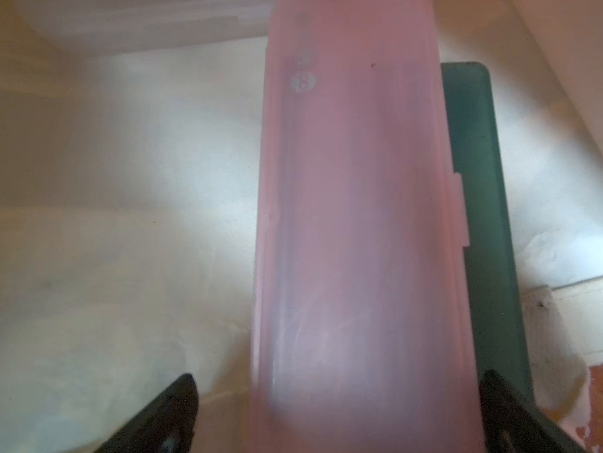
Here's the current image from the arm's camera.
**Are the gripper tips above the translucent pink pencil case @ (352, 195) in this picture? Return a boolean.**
False.

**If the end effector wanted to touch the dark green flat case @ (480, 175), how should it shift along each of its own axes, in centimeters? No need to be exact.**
Right by 6 centimeters, up by 5 centimeters, forward by 5 centimeters.

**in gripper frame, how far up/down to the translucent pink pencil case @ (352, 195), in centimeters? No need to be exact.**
Up by 5 centimeters.

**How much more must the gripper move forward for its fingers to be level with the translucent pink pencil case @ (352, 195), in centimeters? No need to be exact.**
4 centimeters.

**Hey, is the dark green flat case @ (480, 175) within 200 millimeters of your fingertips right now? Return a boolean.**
True

